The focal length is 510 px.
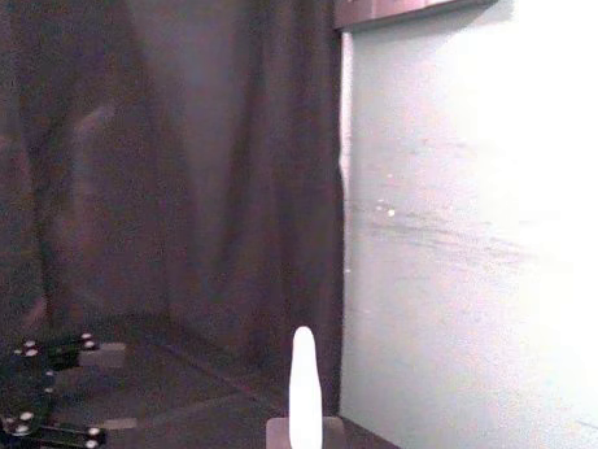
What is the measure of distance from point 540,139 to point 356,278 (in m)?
0.376

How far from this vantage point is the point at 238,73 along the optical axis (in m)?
0.828

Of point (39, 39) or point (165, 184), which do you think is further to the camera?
point (165, 184)

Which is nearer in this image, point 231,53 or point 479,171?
point 479,171

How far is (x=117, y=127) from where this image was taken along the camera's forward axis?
767 millimetres

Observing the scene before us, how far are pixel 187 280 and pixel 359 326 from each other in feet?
1.027

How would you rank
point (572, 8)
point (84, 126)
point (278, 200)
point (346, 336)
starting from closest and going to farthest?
point (572, 8)
point (84, 126)
point (278, 200)
point (346, 336)

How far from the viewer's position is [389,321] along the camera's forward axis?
858 mm

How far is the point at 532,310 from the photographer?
68.6cm

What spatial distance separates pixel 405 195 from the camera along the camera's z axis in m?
0.820

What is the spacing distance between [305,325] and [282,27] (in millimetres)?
501

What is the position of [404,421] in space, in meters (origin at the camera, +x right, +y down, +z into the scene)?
(0.175, 0.329, 0.853)

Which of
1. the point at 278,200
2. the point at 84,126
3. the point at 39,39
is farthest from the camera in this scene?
the point at 278,200

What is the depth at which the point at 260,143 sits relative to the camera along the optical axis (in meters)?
0.854

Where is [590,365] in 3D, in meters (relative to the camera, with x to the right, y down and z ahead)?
(0.358, 0.174, 0.639)

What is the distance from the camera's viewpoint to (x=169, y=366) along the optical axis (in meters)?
0.646

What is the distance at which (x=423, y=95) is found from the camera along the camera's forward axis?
2.568 feet

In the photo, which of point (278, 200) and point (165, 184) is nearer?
point (165, 184)

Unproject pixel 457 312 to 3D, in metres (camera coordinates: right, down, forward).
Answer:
(0.234, 0.130, 0.766)

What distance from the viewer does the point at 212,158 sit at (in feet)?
2.745

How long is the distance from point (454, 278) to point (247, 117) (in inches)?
16.24

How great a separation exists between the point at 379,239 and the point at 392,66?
27.6 cm

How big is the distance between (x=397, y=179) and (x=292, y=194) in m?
0.176
